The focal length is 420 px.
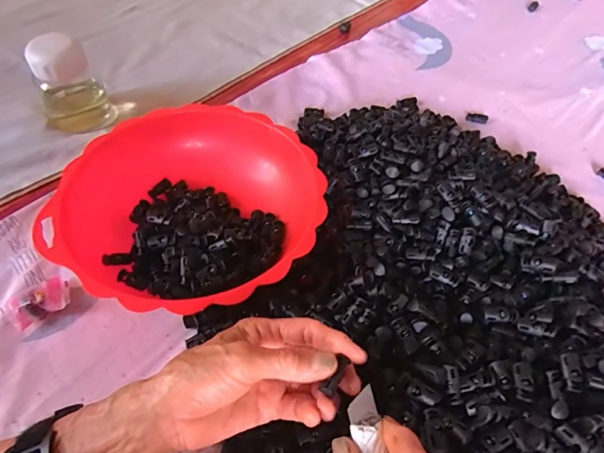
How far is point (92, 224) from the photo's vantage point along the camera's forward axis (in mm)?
386

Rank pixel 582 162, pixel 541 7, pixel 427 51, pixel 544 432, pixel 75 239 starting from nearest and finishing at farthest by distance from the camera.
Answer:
1. pixel 544 432
2. pixel 75 239
3. pixel 582 162
4. pixel 427 51
5. pixel 541 7

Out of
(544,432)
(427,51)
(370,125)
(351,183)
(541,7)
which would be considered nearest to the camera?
(544,432)

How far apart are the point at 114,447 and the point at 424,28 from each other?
74.6 cm

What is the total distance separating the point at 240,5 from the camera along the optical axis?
76.8 centimetres

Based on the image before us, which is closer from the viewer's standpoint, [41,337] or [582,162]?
[41,337]

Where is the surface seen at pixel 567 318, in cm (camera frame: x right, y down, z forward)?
(20.9, 7.2, 34.3)

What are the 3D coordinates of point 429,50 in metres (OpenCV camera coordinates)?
(0.204, -0.284, 0.688)

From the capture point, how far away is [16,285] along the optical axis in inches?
15.43

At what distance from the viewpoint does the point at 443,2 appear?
795 millimetres

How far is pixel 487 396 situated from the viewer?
30.0cm

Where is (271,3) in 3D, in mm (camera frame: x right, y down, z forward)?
(-58, -418, 783)

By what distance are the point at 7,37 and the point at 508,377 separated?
0.807 metres

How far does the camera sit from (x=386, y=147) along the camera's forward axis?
466mm

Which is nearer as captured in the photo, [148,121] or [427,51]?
[148,121]

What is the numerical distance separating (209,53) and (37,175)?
1.064 ft

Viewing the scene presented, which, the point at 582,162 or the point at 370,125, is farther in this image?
the point at 582,162

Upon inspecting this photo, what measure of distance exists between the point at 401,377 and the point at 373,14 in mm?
658

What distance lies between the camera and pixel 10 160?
19.01 inches

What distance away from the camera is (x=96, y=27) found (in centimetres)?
67.2

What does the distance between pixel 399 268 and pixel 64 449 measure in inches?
11.55

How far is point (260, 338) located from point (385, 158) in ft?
0.827

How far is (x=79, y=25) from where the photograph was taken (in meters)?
0.673
